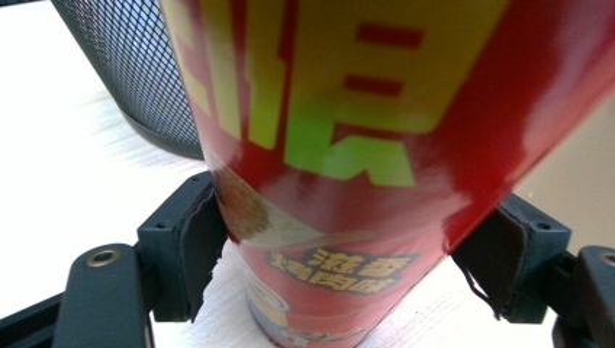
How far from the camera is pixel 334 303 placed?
74 mm

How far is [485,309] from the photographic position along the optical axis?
15.7 cm

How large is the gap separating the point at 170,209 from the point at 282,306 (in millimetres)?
38

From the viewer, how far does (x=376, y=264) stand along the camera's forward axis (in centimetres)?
6.1

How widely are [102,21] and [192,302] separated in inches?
5.34

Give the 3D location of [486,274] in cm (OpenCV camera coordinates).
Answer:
(4.7, 2.7, 8.2)

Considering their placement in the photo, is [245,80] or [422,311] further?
[422,311]

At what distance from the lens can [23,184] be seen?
188 mm

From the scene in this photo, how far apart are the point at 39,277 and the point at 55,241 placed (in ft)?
0.064

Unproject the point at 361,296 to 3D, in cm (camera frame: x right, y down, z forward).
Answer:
(1.3, 2.8, 7.1)

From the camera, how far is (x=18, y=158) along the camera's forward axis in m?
0.201

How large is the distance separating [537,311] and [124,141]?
0.775ft

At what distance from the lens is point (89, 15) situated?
139 millimetres

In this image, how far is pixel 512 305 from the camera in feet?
0.242

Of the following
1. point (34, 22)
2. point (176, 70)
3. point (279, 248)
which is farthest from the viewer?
point (34, 22)

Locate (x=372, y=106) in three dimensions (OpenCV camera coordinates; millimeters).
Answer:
(7, -8, 35)

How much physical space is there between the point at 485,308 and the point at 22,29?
0.442 m

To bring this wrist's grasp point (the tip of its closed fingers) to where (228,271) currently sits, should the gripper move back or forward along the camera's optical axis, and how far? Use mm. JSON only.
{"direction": "forward", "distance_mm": 51}

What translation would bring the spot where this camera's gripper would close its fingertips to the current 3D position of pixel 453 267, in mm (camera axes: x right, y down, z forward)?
(70, 45, 58)

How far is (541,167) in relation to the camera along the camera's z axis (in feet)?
0.725

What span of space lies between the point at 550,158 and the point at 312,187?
0.831 feet

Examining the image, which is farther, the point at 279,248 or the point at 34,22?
the point at 34,22

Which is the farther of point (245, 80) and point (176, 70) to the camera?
point (176, 70)

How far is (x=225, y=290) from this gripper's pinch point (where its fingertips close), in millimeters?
86

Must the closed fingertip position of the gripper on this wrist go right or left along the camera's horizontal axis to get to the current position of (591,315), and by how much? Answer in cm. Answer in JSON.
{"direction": "right", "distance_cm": 4.1}

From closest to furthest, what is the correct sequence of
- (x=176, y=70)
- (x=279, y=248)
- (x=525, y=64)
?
(x=525, y=64) < (x=279, y=248) < (x=176, y=70)

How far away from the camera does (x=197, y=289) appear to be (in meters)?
0.077
